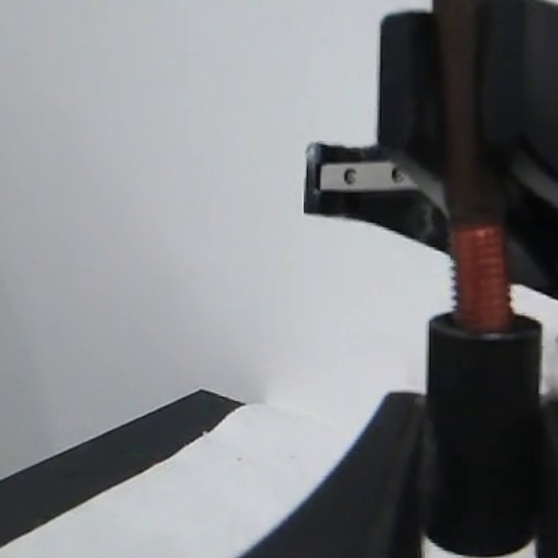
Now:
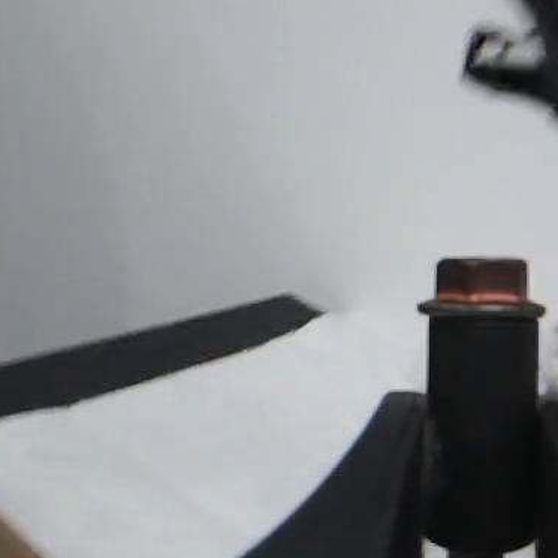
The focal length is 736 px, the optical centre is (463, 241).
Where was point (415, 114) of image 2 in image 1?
hidden
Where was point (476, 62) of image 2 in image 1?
moved
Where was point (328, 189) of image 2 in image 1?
[227, 275]
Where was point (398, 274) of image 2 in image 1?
[313, 350]
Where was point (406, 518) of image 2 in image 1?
on the gripper
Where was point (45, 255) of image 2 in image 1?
out of view
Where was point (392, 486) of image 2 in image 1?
on the gripper
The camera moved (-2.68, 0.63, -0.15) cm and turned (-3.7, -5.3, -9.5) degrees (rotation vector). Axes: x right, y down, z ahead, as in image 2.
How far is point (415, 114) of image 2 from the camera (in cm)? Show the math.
Same point in image 1: hidden, so can't triangulate
Depth ≈ 72.9 cm
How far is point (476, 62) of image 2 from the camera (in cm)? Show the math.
Same point in image 1: it moved, so can't triangulate
Depth ≈ 22.5 cm
